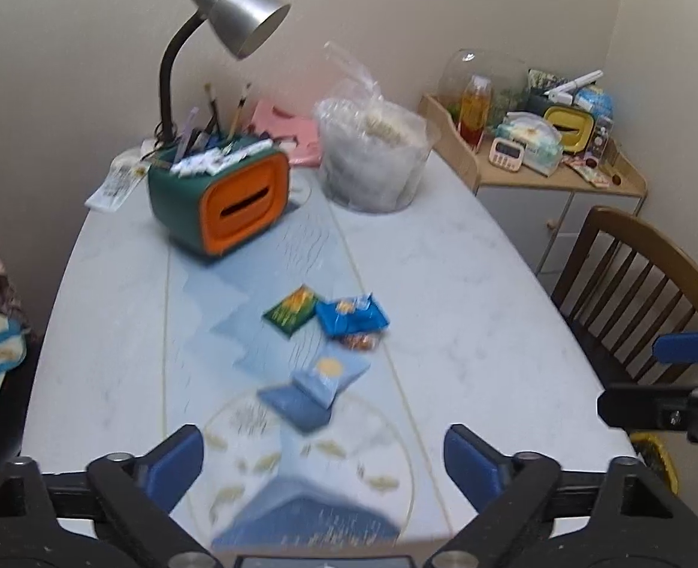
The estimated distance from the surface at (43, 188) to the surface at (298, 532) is 110.0 cm.
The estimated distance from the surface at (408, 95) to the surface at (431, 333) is 74.3 cm.
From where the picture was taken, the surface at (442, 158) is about 104.7 cm away.
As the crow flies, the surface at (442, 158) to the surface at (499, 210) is 18.7 cm.
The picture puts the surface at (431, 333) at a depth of 62.7 cm.
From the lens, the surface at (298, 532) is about 40.2 cm away.
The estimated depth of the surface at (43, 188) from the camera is 99.0 cm.
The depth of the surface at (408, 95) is 110.6 cm.
